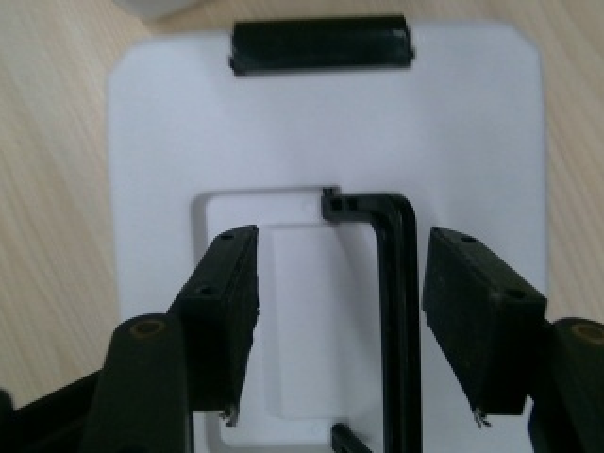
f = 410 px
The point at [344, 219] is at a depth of 15.5 cm.
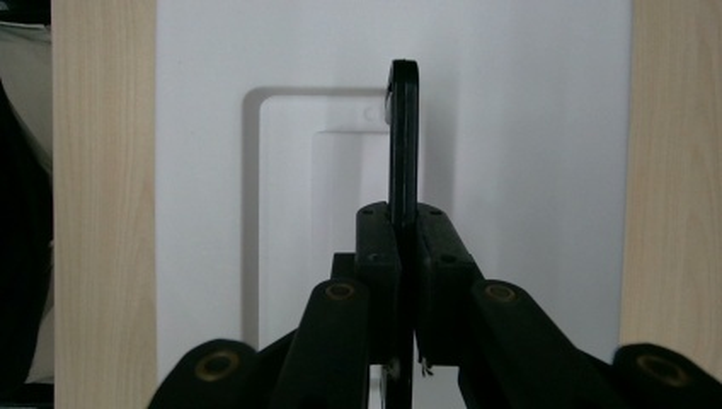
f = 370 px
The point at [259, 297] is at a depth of 29.1 cm.
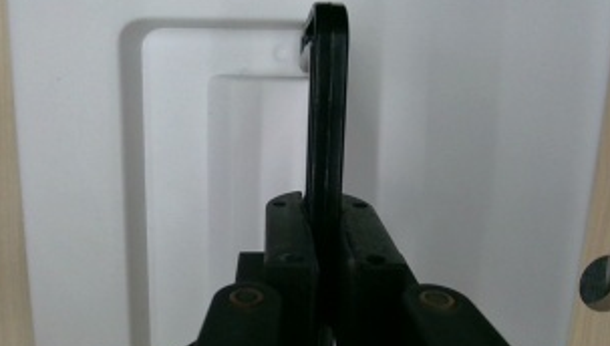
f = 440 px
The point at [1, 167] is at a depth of 29.7 cm.
